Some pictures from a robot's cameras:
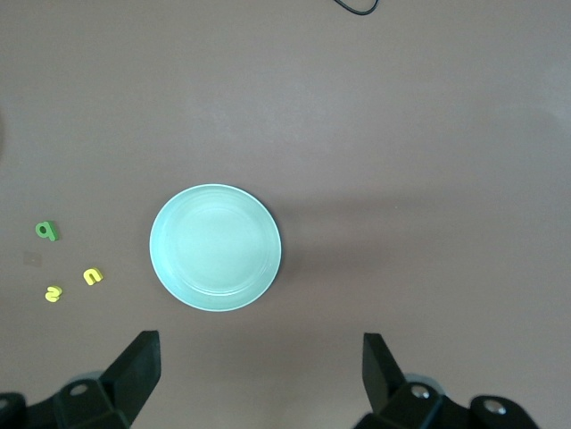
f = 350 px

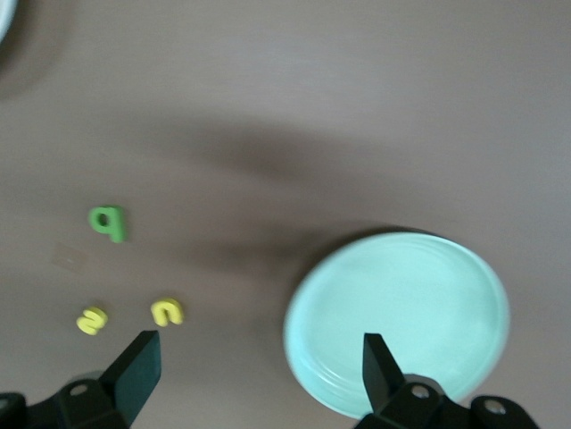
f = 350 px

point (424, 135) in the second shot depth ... 0.28 meters
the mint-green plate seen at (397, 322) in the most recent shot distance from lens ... 0.33 meters
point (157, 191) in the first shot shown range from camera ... 0.53 meters
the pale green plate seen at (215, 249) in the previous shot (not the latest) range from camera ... 0.54 meters
